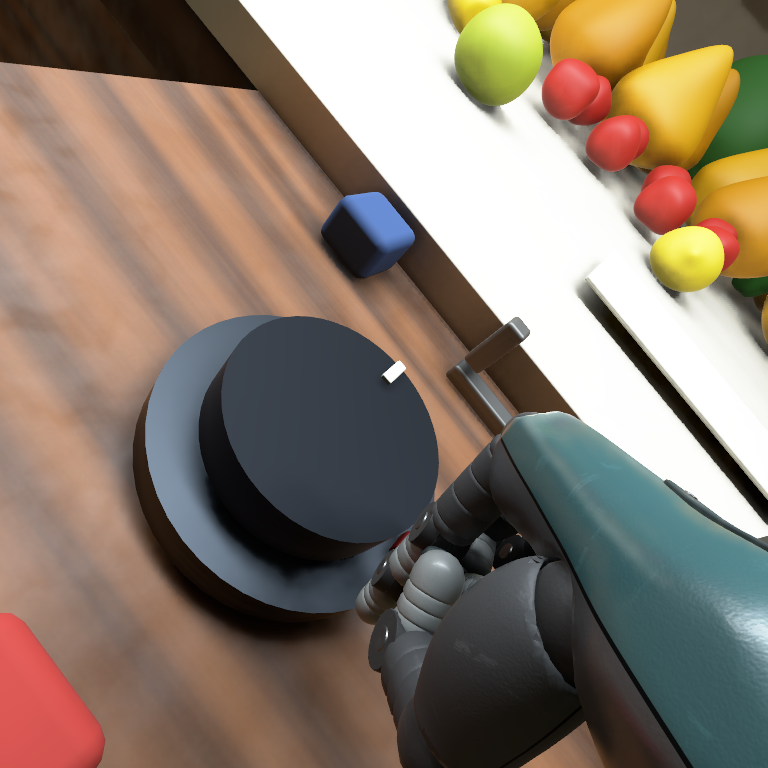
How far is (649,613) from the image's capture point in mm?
70

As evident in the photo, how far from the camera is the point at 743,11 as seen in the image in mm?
2226

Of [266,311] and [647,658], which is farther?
[266,311]

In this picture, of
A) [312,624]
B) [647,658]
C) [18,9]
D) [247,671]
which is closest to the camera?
[647,658]

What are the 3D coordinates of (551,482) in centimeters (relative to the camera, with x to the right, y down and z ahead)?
(3.6, 2.1, 10.6)

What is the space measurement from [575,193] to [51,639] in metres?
0.787

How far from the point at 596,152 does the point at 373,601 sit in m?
0.913

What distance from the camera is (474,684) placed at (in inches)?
3.57

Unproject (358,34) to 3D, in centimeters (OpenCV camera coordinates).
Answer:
(-2.7, -36.8, 51.4)

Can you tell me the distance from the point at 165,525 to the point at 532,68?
68.3 cm

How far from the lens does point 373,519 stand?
0.650 feet

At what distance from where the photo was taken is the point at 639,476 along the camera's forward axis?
10.0 cm

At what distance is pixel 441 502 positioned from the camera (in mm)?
154

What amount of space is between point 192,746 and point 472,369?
10.24 inches

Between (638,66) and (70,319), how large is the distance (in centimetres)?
115.6

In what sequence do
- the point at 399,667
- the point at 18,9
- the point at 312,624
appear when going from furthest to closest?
the point at 18,9 → the point at 312,624 → the point at 399,667

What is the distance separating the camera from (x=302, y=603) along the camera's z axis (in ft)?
0.628

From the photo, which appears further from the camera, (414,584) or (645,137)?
(645,137)

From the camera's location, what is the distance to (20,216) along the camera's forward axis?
226mm

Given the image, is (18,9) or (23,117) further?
(18,9)

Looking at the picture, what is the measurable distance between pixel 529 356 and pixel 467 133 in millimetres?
330

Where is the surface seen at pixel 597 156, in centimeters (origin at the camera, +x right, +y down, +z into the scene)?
(37.4, -39.9, 85.6)

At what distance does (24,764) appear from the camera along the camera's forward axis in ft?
0.371
